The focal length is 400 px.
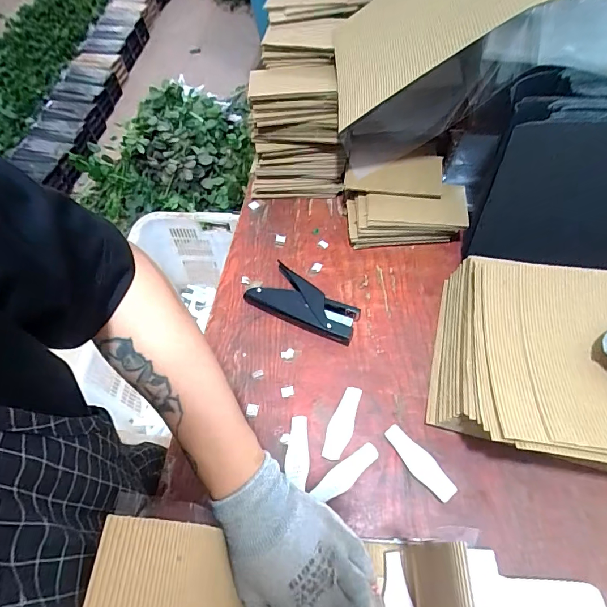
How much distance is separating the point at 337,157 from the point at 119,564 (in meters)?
0.567

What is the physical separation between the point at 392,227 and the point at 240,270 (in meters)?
0.229

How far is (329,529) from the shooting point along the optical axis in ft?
1.074

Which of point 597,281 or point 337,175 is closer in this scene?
point 597,281

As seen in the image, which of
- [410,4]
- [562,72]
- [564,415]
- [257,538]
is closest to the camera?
[257,538]

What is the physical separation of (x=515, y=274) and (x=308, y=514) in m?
0.351

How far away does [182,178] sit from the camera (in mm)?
1706

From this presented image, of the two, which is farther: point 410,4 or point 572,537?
point 410,4

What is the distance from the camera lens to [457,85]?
531 mm

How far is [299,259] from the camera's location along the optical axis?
1.984ft

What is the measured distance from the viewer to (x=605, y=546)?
40.6 cm

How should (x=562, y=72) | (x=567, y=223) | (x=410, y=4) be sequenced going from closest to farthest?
(x=562, y=72) < (x=567, y=223) < (x=410, y=4)

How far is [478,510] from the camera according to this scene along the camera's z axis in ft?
1.394

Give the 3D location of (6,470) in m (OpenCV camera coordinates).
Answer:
(-0.127, 0.071, 0.172)

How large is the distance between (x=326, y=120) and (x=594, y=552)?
60.7 cm

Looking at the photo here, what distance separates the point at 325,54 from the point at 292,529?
0.630 m

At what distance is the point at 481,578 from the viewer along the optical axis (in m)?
0.374

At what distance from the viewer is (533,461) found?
1.477ft

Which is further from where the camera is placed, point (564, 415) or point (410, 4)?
point (410, 4)

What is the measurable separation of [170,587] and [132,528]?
0.146 ft

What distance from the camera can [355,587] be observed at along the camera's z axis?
0.328 metres

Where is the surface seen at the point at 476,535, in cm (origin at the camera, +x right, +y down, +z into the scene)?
(17.6, 23.7, 41.1)

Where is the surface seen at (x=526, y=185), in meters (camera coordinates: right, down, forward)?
(0.275, -0.146, 0.498)
